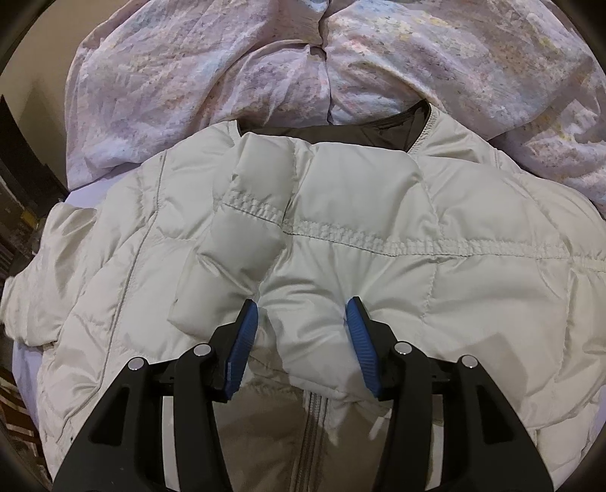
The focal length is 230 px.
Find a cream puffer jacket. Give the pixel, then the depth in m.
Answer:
(379, 235), 0.129 m

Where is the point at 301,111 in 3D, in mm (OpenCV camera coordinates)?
(0, -146, 224)

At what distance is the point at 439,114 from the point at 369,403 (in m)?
0.24

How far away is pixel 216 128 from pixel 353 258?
0.20 meters

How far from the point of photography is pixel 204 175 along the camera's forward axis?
18.7cm

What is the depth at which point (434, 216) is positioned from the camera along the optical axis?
128mm

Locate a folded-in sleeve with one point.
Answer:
(235, 257)

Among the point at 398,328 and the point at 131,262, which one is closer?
the point at 398,328

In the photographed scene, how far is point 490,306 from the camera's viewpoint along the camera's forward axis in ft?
0.31

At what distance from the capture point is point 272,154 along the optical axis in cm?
13.9

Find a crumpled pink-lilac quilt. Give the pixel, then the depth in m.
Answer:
(303, 57), 0.198 m

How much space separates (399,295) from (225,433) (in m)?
0.12

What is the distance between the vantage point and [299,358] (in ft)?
0.34

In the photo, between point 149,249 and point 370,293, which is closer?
point 370,293

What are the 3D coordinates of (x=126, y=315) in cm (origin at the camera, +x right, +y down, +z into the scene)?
(-12.8, 5.1, 13.1)

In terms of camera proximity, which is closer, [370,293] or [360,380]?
[360,380]

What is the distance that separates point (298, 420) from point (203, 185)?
18.3 cm

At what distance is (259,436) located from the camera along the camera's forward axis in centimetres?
8.6

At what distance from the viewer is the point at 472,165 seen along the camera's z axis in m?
0.14

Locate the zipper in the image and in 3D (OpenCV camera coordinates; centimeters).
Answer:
(311, 435), at (0.5, 9.2, 8.7)

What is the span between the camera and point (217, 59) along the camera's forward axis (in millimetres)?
186
